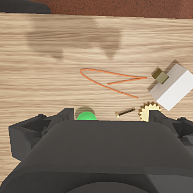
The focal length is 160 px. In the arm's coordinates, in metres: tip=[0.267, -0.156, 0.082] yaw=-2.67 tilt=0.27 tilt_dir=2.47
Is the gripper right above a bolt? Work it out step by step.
Bolt: pixel (124, 113)
Where the gripper would land: (102, 72)
Gap right in the picture ≈ 0.046 m
Gap up in the picture ≈ -0.092 m
Picture right, in the arm's axes = (cos(yaw), sin(yaw)) = (cos(-2.67), sin(-2.67)) = (-0.891, -0.454)
Picture up, in the arm's axes = (-sin(yaw), cos(yaw)) = (0.454, -0.891)
Move = gap right * picture right + gap up * picture up = 0.046 * (-0.891, -0.454) + (-0.092) * (0.454, -0.891) = (-0.083, 0.061) m
New position = tip + move = (0.267, -0.156) + (-0.083, 0.061) = (0.184, -0.095) m
Distance to move = sqrt((-0.083)^2 + 0.061^2) = 0.103 m
Lined up (within 0.02 m)? 0.103 >= 0.02, so no
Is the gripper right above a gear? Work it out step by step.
Gear: pixel (145, 110)
Where the gripper would land: (102, 72)
Gap right in the picture ≈ 0.092 m
Gap up in the picture ≈ -0.085 m
Picture right, in the arm's axes = (cos(yaw), sin(yaw)) = (cos(-2.67), sin(-2.67)) = (-0.891, -0.454)
Picture up, in the arm's axes = (-sin(yaw), cos(yaw)) = (0.454, -0.891)
Move = gap right * picture right + gap up * picture up = 0.092 * (-0.891, -0.454) + (-0.085) * (0.454, -0.891) = (-0.121, 0.034) m
New position = tip + move = (0.267, -0.156) + (-0.121, 0.034) = (0.146, -0.122) m
Distance to move = sqrt((-0.121)^2 + 0.034^2) = 0.126 m
Lined up (within 0.02 m)? 0.126 >= 0.02, so no
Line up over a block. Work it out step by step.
Block: pixel (160, 76)
Where the gripper would land: (102, 72)
Gap right in the picture ≈ 0.110 m
Gap up in the picture ≈ -0.003 m
Picture right, in the arm's axes = (cos(yaw), sin(yaw)) = (cos(-2.67), sin(-2.67)) = (-0.891, -0.454)
Picture up, in the arm's axes = (-sin(yaw), cos(yaw)) = (0.454, -0.891)
Move = gap right * picture right + gap up * picture up = 0.110 * (-0.891, -0.454) + (-0.003) * (0.454, -0.891) = (-0.099, -0.047) m
New position = tip + move = (0.267, -0.156) + (-0.099, -0.047) = (0.168, -0.203) m
Distance to move = sqrt((-0.099)^2 + (-0.047)^2) = 0.110 m
Lined up before moving (within 0.02 m)? 0.110 >= 0.02, so no
